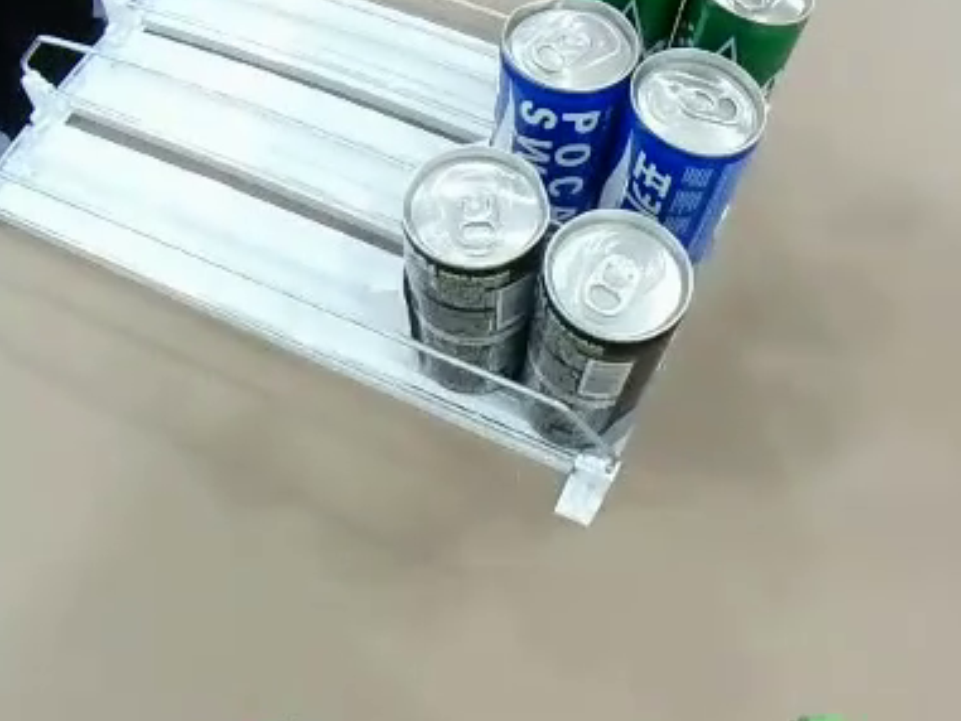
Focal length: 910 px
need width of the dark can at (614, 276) Around 47 mm
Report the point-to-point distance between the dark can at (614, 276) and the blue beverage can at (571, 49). Around 91 mm
